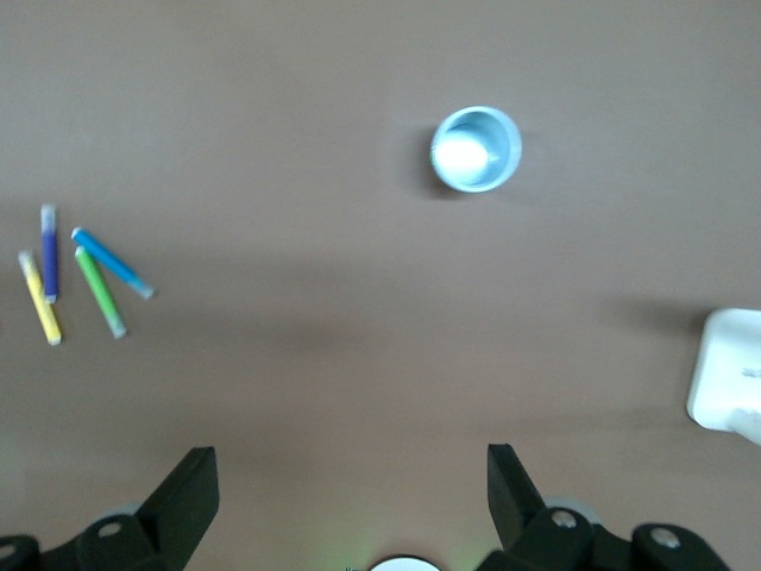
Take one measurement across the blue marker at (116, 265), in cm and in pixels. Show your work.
True size ≈ 13.2 cm
Endpoints: (73, 230), (151, 294)
Apparent size = √((151 − 73)² + (294 − 230)²) = 101 px
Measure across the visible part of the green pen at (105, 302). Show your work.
True size ≈ 13.2 cm
Endpoints: (80, 248), (121, 336)
Apparent size = √((121 − 80)² + (336 − 248)²) = 97 px
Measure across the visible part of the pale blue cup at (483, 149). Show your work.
True size ≈ 9.8 cm
Endpoints: (431, 149), (521, 149)
Apparent size = 521 − 431 = 90 px
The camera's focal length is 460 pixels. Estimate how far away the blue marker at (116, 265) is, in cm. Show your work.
Depth = focal length × true size ÷ apparent size = 460 × 13.2 ÷ 101 = 60.1 cm
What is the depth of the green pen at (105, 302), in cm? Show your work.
Depth = focal length × true size ÷ apparent size = 460 × 13.2 ÷ 97 = 62.6 cm
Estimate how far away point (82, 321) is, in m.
0.651
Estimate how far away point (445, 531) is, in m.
0.689
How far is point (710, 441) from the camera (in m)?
0.639
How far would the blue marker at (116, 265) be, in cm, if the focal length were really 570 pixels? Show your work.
Depth = focal length × true size ÷ apparent size = 570 × 13.2 ÷ 101 = 74.5 cm
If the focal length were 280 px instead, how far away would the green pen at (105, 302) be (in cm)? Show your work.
Depth = focal length × true size ÷ apparent size = 280 × 13.2 ÷ 97 = 38.1 cm
